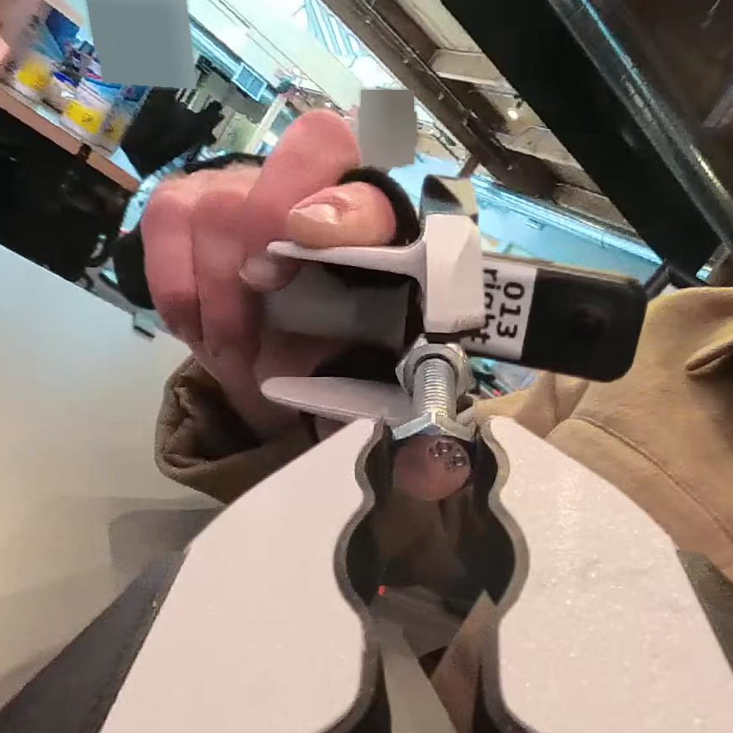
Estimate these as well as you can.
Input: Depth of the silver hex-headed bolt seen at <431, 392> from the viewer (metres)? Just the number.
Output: 0.152
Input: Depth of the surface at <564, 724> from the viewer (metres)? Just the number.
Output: 0.063
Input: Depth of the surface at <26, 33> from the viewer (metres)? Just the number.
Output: 1.698
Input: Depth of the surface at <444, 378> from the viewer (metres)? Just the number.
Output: 0.157
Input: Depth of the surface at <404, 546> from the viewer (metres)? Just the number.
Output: 0.441
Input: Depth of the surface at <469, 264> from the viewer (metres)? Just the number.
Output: 0.183
